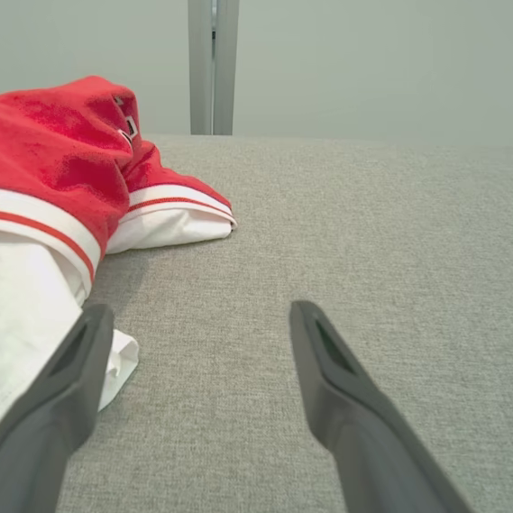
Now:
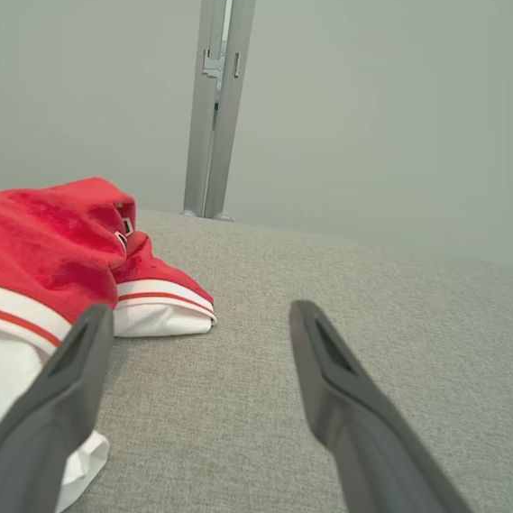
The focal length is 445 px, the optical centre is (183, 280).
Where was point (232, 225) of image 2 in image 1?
[243, 138]
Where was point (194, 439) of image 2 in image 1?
[225, 336]
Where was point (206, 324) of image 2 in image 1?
[226, 228]
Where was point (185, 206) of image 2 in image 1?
[192, 130]
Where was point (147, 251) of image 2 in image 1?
[156, 160]
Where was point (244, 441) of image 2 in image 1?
[277, 333]
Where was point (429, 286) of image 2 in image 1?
[460, 173]
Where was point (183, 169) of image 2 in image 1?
[186, 94]
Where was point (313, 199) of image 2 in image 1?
[327, 111]
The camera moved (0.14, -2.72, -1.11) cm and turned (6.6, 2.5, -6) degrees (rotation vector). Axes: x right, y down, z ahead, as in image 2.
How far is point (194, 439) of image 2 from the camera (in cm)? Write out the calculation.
Same point in image 1: (225, 336)
Lens distortion: small
Without the rotation = (225, 336) rotated by (-6.6, -2.5, 6) degrees = (197, 392)
Shift in y = 392 - 439 = -47 px
Pixels from centre = 392 - 280 = 112 px
Depth = (focal length × move down - pixels from centre × move ahead) / shift = (445 × (-2.72) - 112 × (-1.11)) / (-47) = (-1210.4 - (-124.32)) / (-47) = -1086.08 / (-47) = 23.1 cm
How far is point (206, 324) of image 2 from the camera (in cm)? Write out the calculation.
Same point in image 1: (226, 228)
Lens distortion: small
Without the rotation = (226, 228) rotated by (-6.6, -2.5, 6) degrees = (209, 283)
Shift in y = 283 - 324 = -41 px
Pixels from centre = 283 - 280 = 3 px
Depth = (focal length × move down - pixels from centre × move ahead) / shift = (445 × (-2.72) - 3 × (-1.11)) / (-41) = (-1210.4 - (-3.33)) / (-41) = -1207.07 / (-41) = 29.4 cm
